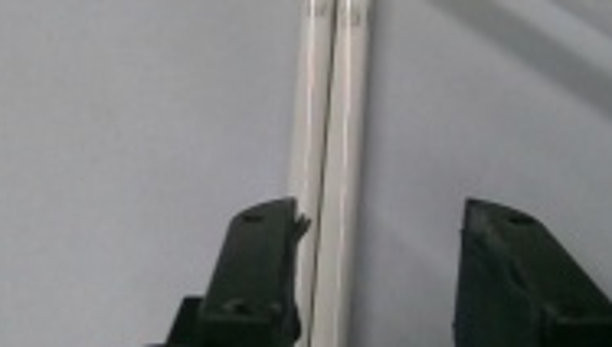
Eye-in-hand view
> What's the distance to the white chopsticks near (x=335, y=90) from the camera position?
6.1 inches
> Next, the distance between the white chopsticks near (x=335, y=90) and the spot at (x=155, y=60).
1.7 inches
> Is the distance from the camera to the spot at (x=155, y=60) smaller than the distance from the camera to the spot at (x=607, y=204)? (yes/no)
no
> distance from the spot at (x=607, y=217) to the spot at (x=70, y=152)?
4.4 inches
> Distance from the spot at (x=607, y=204) to the spot at (x=96, y=132)?
4.3 inches
> If I'm looking through this camera, how far away is the spot at (x=70, y=152)?
6.2 inches
> So how far away from us is the spot at (x=155, y=50) in this picture?
6.5 inches
